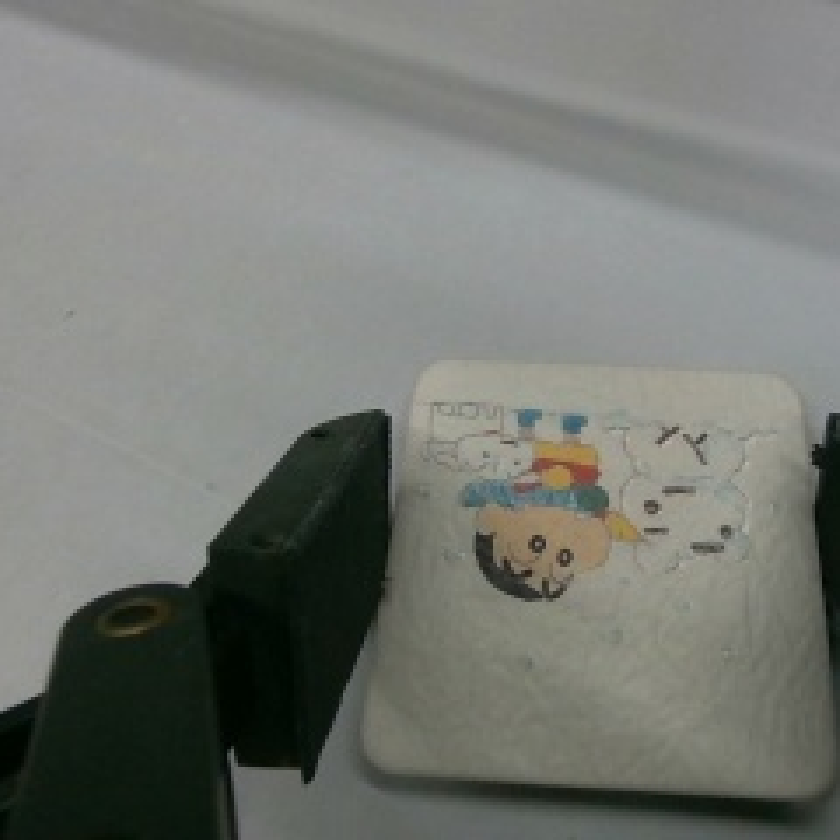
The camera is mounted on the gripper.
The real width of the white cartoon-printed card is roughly 2.0 inches.
